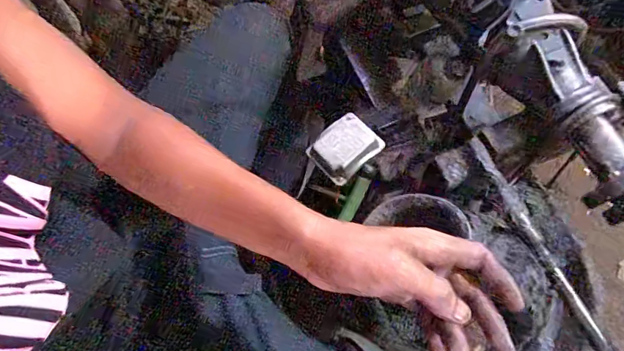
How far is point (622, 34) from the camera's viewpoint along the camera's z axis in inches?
52.19

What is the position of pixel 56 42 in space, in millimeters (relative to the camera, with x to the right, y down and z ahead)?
(-197, -103, 319)

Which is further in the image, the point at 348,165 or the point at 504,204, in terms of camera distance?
the point at 348,165

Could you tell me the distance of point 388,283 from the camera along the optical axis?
0.258 m

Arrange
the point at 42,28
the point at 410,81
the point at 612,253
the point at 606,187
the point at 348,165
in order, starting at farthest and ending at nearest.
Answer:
1. the point at 612,253
2. the point at 410,81
3. the point at 348,165
4. the point at 606,187
5. the point at 42,28

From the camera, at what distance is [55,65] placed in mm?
320

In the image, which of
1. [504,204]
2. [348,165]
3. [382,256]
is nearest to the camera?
[382,256]

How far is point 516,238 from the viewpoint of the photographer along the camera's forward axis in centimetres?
44.1

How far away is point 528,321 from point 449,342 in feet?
0.602

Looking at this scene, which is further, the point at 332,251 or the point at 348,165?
the point at 348,165

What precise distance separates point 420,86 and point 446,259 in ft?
1.248

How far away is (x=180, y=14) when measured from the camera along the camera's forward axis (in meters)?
1.539

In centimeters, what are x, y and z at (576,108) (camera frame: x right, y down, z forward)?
(27.8, -7.0, 42.3)

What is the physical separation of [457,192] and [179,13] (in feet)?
4.601

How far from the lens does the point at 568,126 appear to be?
0.428 metres

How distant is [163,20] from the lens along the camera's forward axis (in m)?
1.473

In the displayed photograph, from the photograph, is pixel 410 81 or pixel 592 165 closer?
pixel 592 165

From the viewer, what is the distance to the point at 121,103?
35.4 cm

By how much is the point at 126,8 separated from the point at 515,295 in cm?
152.6

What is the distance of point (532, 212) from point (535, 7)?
0.745 ft

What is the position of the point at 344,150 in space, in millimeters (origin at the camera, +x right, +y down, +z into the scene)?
(44, -33, 540)

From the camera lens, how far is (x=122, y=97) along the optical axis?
359mm

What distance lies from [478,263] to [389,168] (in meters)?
0.291
